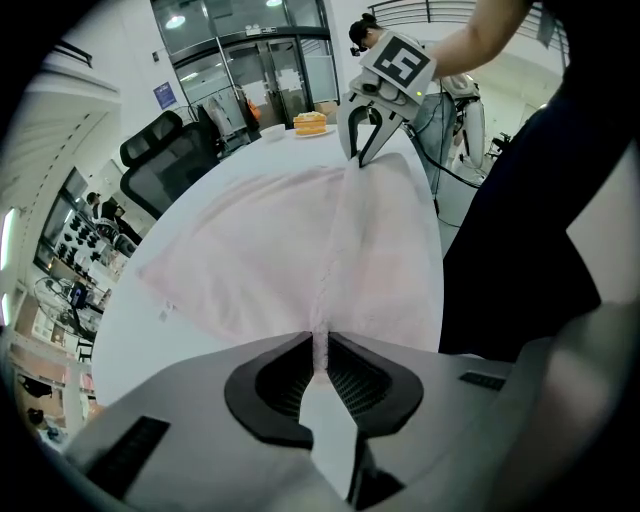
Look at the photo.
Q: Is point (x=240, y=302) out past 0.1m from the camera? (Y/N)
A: Y
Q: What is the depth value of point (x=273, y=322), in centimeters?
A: about 13.0cm
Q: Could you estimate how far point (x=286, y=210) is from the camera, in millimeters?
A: about 211mm
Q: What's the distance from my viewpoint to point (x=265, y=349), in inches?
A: about 2.8in
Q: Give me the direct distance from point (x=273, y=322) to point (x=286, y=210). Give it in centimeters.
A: about 15.2cm
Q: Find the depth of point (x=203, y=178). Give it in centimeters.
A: about 41.6cm
